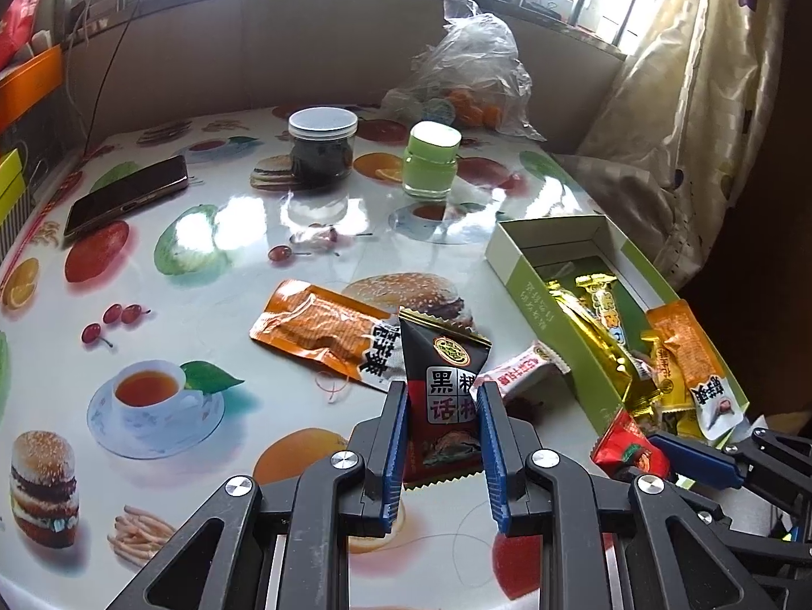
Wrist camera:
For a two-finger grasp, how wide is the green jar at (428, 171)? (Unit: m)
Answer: It's about 0.051 meters across.
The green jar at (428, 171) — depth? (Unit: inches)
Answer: Somewhere near 12.5 inches.
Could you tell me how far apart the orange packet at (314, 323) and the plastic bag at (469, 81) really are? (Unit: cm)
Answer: Roughly 39.6 centimeters in a straight line.
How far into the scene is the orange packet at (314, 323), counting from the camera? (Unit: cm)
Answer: 21.2 centimeters or so.
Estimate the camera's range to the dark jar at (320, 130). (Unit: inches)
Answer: About 11.0 inches.
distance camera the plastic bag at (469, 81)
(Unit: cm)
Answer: It's about 41.4 centimeters away.
